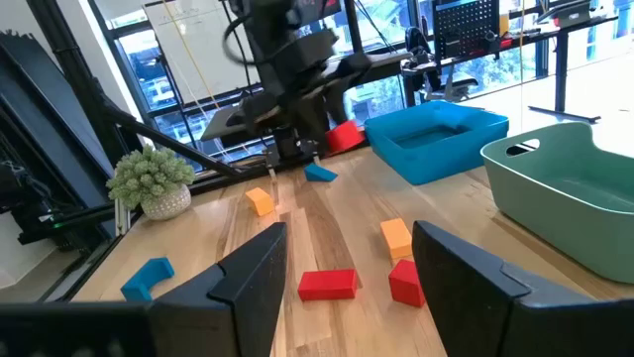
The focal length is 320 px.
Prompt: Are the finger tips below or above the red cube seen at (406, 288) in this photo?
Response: The finger tips appear above the red cube seen at (406, 288) in the photo.

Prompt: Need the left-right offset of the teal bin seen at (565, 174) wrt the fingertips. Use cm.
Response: Looks like 30.7 cm to the right.

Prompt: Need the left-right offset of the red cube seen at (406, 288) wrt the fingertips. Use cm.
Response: Looks like 6.7 cm to the right.

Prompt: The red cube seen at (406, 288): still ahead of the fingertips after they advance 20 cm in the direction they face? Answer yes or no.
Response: No.

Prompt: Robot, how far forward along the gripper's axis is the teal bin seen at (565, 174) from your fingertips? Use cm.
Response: 30.0 cm ahead.

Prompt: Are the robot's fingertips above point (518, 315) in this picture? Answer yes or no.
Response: Yes.

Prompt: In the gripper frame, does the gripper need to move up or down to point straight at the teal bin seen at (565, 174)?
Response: Move the gripper down.

